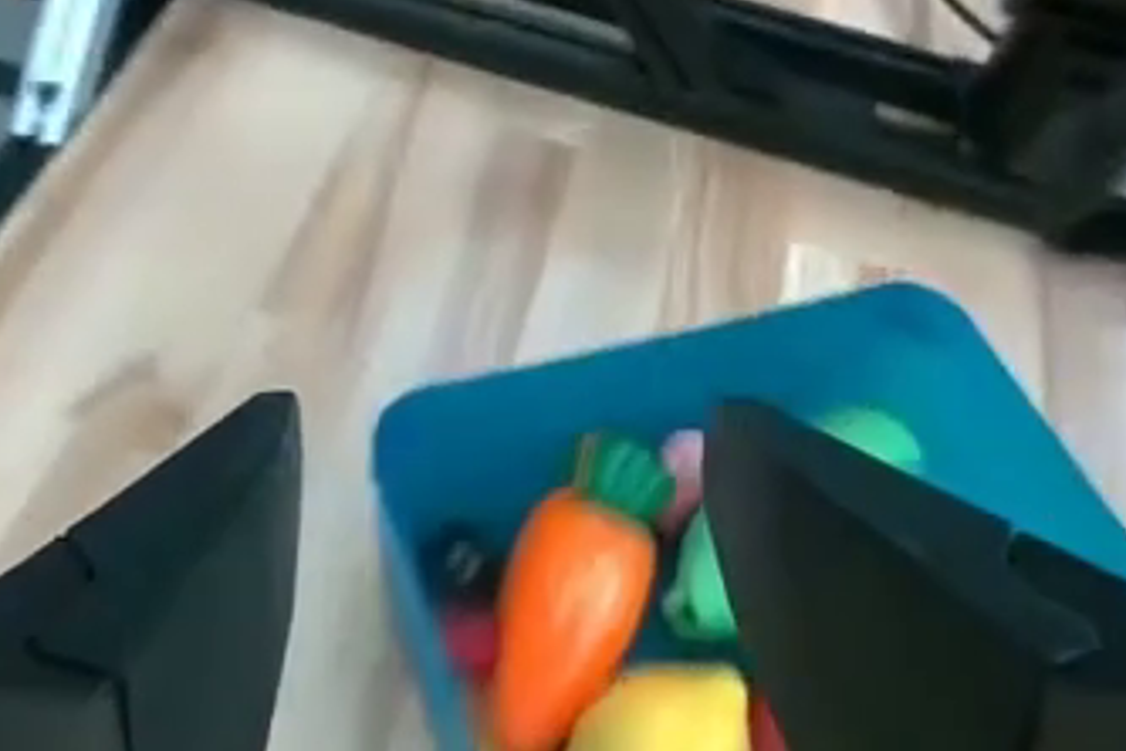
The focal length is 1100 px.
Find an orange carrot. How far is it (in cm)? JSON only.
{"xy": [586, 556], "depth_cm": 28.6}
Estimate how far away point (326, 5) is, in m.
0.468
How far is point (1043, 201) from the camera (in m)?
0.428
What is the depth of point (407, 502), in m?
0.299
